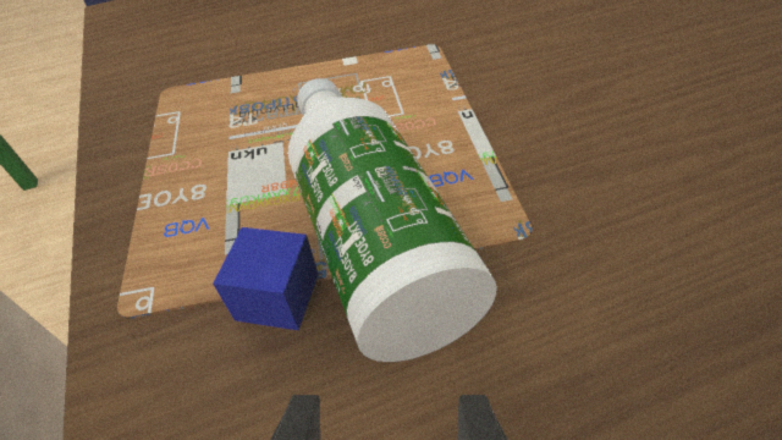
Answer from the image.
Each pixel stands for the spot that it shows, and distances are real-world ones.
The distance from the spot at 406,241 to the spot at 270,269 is 7.8 cm.
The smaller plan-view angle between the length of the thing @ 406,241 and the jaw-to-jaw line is 69°.
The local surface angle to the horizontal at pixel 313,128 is 30°.
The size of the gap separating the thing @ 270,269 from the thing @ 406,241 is 0.5 cm.
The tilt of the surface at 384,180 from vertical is 85°.
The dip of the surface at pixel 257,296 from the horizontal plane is 90°.
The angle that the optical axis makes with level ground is 49°.
